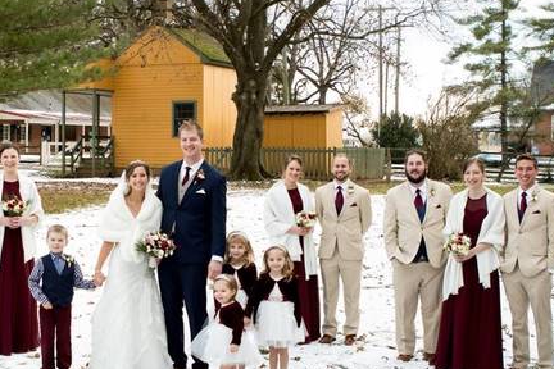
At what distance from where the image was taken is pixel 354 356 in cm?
819

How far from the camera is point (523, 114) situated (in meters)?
41.6

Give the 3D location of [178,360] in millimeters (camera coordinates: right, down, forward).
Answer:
(-841, 1494, 7124)

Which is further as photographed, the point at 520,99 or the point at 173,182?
the point at 520,99

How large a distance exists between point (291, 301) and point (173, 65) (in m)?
24.9

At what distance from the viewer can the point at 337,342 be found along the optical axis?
8829 millimetres

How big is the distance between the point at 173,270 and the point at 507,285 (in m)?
2.89

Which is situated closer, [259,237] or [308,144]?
[259,237]

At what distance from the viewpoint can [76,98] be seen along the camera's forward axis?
48629 mm

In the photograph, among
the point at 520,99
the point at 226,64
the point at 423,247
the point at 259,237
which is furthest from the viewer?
the point at 520,99

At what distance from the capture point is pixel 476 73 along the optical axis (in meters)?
45.7

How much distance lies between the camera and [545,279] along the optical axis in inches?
292

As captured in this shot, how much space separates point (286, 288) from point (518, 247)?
201 centimetres

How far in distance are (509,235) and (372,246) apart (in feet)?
24.4

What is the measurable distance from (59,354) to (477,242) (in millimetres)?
3692

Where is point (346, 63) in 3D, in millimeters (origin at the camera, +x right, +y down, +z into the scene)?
(4342, -7692, 53249)

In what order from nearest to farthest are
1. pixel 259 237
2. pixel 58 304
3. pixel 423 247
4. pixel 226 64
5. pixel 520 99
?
pixel 58 304
pixel 423 247
pixel 259 237
pixel 226 64
pixel 520 99

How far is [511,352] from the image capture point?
8650mm

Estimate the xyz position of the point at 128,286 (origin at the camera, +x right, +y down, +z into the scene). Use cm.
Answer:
(-122, 84, 681)

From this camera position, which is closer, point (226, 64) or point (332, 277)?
point (332, 277)

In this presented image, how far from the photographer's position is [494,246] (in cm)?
746

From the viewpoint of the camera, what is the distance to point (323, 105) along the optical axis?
32709 mm

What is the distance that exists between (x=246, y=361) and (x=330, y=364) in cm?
148
